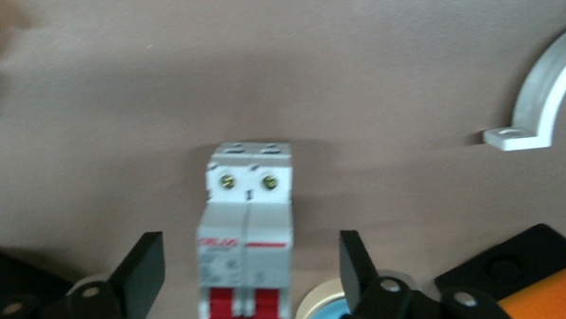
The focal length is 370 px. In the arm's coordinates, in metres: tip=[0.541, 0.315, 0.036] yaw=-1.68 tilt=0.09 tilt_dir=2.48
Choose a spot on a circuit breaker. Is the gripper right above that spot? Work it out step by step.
Circuit breaker: at (246, 250)
Where the gripper would land: (251, 243)
Error right in the picture: about 0.001 m
Error up in the picture: about 0.011 m
Picture right, in the arm's axes = (cos(yaw), sin(yaw)) = (cos(-1.68), sin(-1.68)) = (-0.109, -0.994)
Picture up, in the arm's axes = (-sin(yaw), cos(yaw)) = (0.994, -0.109)
Move = error right * picture right + error up * picture up = 0.001 * (-0.109, -0.994) + 0.011 * (0.994, -0.109) = (0.011, -0.002) m
Goal = tip + move = (0.541, 0.315) + (0.011, -0.002) = (0.552, 0.313) m
Distance to move = sqrt(0.011^2 + (-0.002)^2) = 0.011 m
Lined up (within 0.02 m)? 0.011 < 0.02, so yes
